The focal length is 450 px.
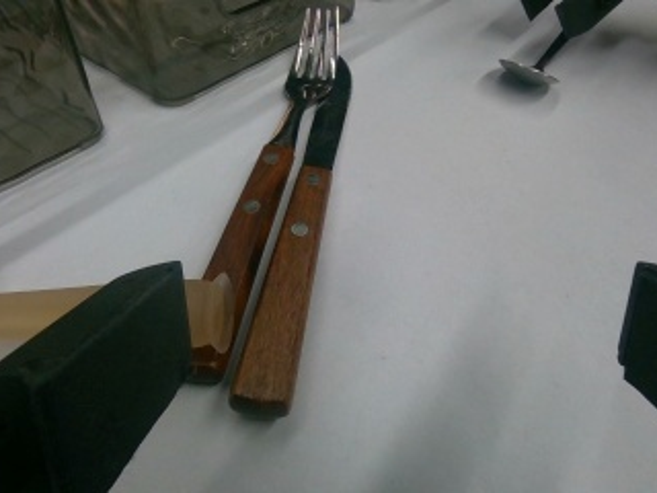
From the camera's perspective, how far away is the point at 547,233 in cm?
18.4

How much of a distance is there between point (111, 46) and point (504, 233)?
18.9 cm

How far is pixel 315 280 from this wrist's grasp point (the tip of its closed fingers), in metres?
0.052

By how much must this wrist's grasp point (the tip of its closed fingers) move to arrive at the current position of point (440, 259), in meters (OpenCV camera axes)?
(0.025, -0.002, 0.057)

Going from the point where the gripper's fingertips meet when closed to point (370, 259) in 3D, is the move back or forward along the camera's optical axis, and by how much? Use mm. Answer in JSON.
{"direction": "forward", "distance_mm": 54}

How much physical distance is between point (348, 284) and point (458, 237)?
0.174ft

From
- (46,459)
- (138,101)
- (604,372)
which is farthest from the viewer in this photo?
(138,101)

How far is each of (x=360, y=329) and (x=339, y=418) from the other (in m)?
0.030

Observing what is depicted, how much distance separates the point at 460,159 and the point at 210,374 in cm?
14.9

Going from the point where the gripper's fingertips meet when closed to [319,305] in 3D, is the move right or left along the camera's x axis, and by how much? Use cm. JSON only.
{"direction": "left", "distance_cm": 2.1}

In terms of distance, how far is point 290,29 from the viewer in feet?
0.800

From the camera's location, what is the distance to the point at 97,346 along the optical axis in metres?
0.063

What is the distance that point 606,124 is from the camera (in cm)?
24.3

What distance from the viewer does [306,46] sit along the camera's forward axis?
0.799 feet

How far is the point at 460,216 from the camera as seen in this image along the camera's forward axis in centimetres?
18.5

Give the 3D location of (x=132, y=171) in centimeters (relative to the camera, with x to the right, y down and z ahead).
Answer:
(-7.7, -3.0, 18.3)

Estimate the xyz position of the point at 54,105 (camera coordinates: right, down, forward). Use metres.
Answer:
(-0.098, -0.051, 0.167)

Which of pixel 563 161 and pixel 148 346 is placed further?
pixel 563 161

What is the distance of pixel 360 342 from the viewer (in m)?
0.145

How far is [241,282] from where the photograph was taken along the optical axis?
142 mm

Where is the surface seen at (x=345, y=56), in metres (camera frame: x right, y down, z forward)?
(0.011, -0.111, 0.259)

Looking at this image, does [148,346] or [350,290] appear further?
[350,290]

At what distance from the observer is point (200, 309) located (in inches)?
4.62

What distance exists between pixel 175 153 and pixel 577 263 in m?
0.173

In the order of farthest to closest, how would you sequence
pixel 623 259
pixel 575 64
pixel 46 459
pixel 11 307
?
pixel 575 64, pixel 623 259, pixel 11 307, pixel 46 459

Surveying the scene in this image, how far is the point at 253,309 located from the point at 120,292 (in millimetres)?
70

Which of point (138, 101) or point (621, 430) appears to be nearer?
point (621, 430)
